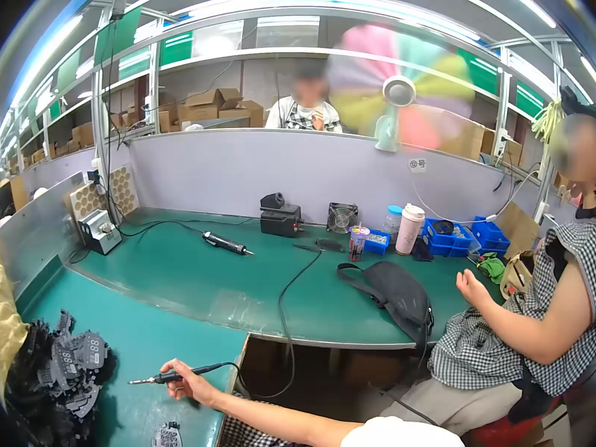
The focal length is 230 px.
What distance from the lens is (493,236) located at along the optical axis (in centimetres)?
80.1

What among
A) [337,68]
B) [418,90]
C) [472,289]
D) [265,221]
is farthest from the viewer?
[265,221]

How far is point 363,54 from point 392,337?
757 mm

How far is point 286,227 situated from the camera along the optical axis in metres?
0.907

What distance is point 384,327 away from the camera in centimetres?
54.9

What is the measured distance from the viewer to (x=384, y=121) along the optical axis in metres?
0.709

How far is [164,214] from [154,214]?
0.199 feet

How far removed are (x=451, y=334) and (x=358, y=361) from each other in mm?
473

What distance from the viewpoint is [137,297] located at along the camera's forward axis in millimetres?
563

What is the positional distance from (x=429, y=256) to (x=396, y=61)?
738 mm

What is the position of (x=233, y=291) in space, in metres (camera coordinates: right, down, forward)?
(-0.194, 0.200, 0.644)

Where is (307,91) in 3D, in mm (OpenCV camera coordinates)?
(45, -740, 1126)

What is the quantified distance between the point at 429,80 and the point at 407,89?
0.071 meters

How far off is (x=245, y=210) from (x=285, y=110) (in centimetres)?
74.4

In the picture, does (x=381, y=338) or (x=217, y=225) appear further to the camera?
(x=217, y=225)

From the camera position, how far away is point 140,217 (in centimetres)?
97.9

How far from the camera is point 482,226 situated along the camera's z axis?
2.745 feet

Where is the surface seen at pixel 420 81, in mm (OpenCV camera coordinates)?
(325, -392, 467)

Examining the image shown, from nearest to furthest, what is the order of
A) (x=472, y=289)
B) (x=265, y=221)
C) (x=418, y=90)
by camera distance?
(x=472, y=289)
(x=418, y=90)
(x=265, y=221)

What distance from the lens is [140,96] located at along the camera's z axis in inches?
106.89

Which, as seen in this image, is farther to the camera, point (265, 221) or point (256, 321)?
point (265, 221)

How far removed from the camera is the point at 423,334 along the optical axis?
484 mm

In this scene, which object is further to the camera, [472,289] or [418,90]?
[418,90]
